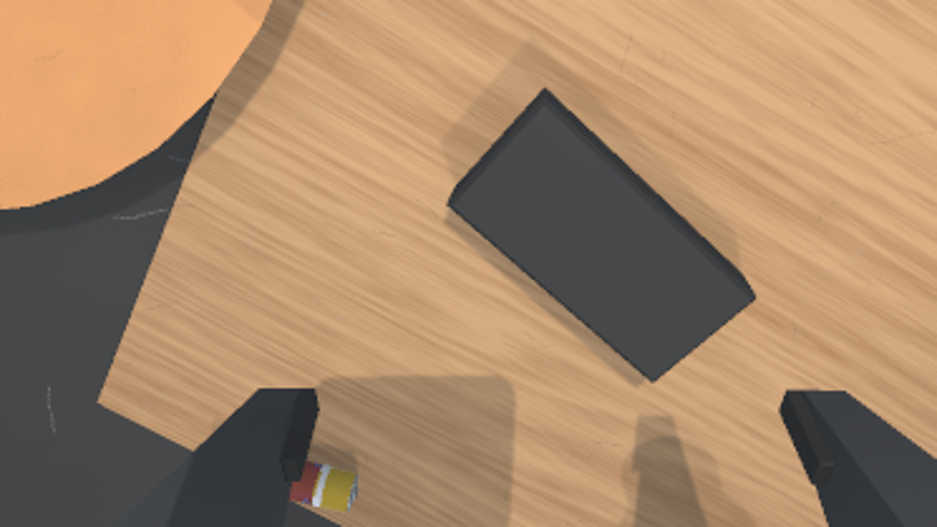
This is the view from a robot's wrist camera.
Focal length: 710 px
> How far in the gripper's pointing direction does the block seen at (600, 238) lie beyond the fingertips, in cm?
Estimated 7.4 cm.
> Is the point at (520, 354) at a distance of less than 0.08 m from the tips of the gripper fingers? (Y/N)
N.
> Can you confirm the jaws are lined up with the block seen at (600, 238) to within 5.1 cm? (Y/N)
Y.
